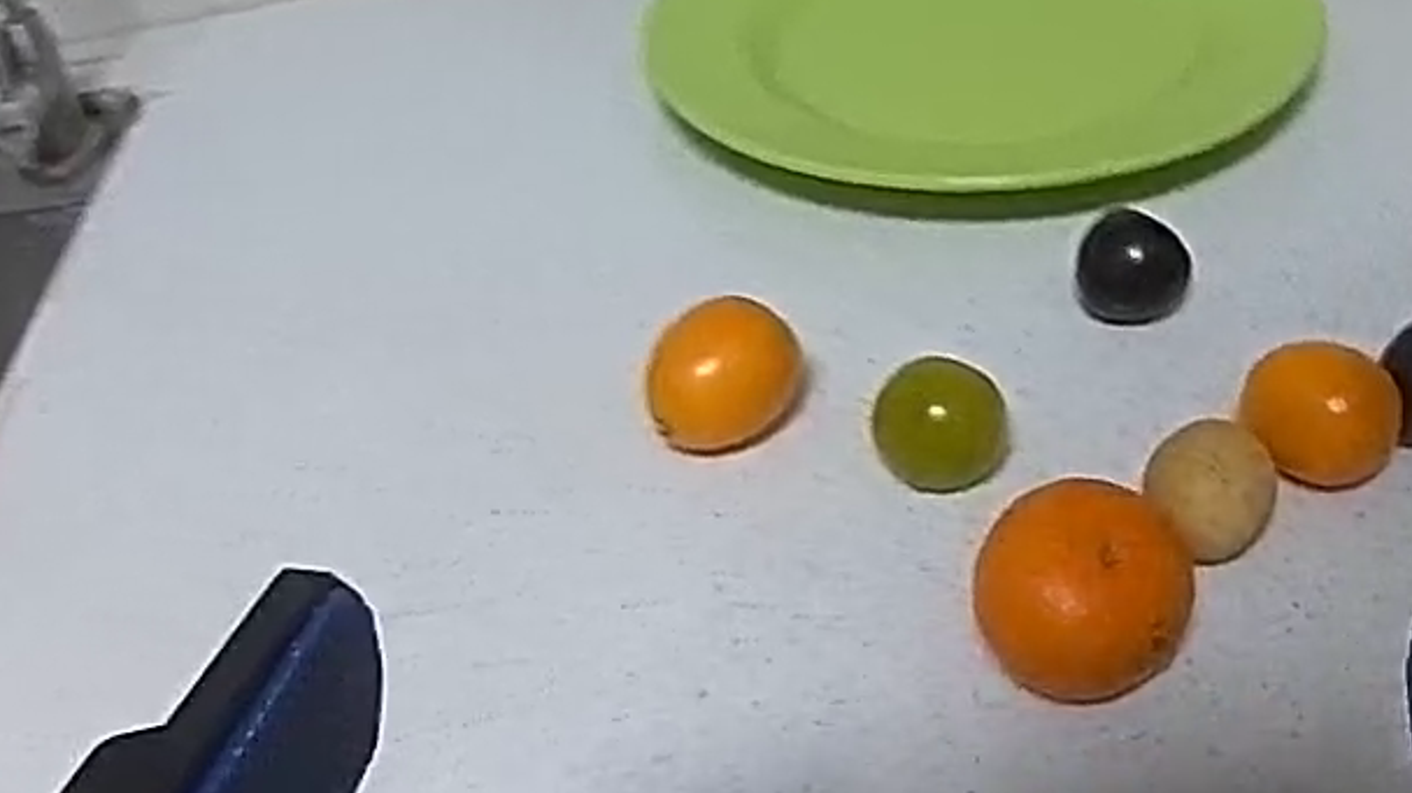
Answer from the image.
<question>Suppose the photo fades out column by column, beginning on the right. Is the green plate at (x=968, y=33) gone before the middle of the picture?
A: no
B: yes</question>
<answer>B</answer>
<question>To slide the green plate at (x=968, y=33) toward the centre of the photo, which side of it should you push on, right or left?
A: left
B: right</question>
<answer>B</answer>
